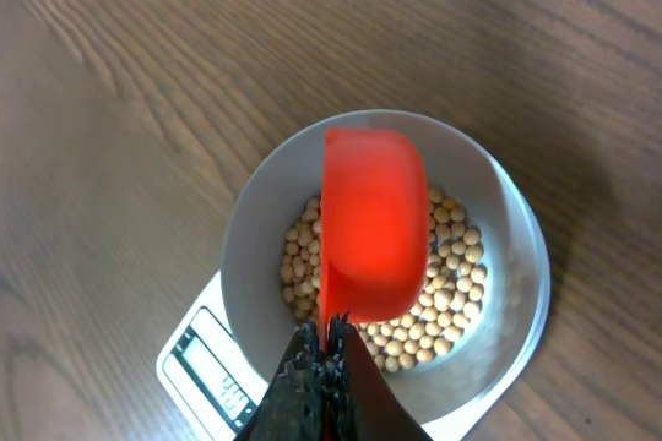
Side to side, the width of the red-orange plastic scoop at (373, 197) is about 29 millimeters.
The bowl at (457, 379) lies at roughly 145 millimeters from the camera.
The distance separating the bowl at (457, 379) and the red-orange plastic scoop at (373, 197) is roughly 83 millimeters.
